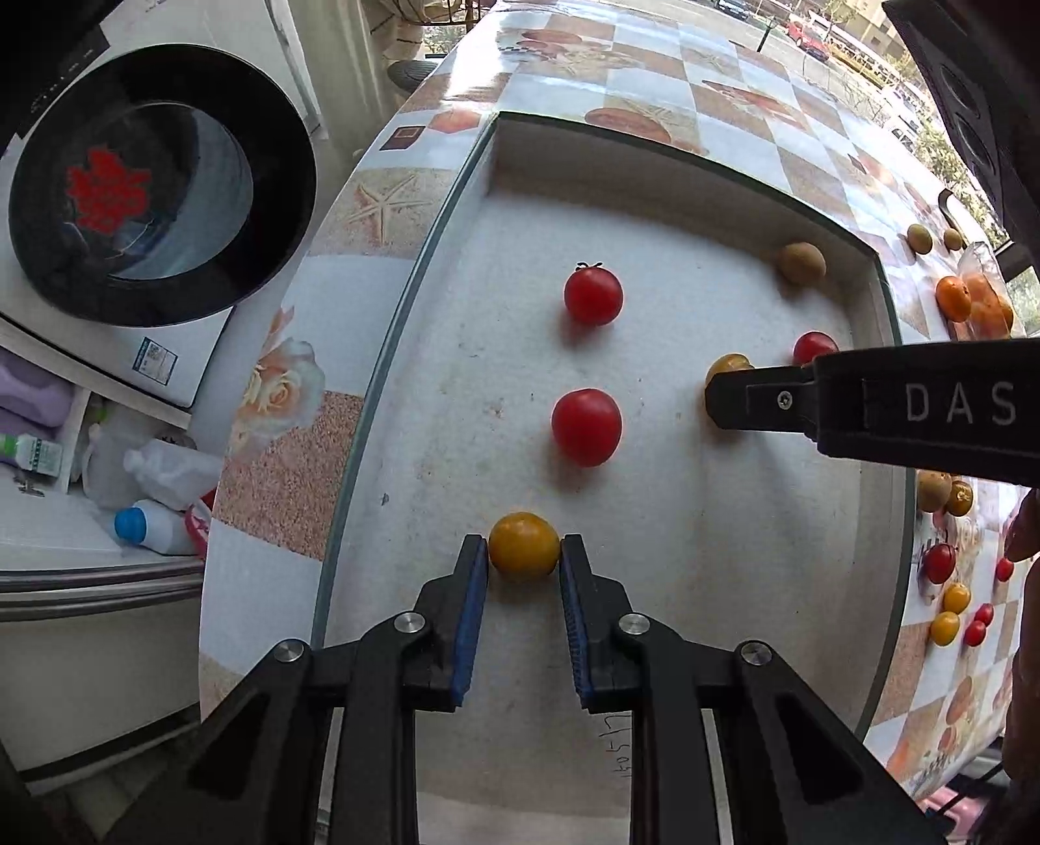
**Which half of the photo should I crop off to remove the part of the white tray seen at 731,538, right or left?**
Right

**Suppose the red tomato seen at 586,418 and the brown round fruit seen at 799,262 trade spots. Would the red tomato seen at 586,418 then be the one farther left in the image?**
No

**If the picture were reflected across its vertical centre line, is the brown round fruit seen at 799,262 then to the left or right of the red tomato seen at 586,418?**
Left

